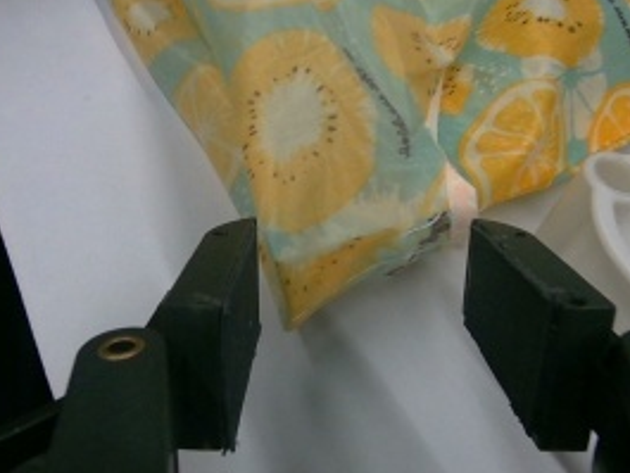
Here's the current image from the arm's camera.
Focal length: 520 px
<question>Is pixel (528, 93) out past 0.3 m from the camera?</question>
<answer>no</answer>
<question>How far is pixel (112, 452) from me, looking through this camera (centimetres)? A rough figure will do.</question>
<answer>In camera coordinates, pixel (112, 452) has a depth of 5 cm.</answer>
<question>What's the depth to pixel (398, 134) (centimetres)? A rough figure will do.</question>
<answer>In camera coordinates, pixel (398, 134) has a depth of 13 cm.</answer>
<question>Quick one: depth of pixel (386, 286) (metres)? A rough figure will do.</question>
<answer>Pixel (386, 286) lies at roughly 0.15 m from the camera.</answer>
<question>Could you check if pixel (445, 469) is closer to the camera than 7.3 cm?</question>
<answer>no</answer>
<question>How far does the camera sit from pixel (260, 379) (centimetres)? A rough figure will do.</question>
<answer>The range from the camera to pixel (260, 379) is 13 cm.</answer>
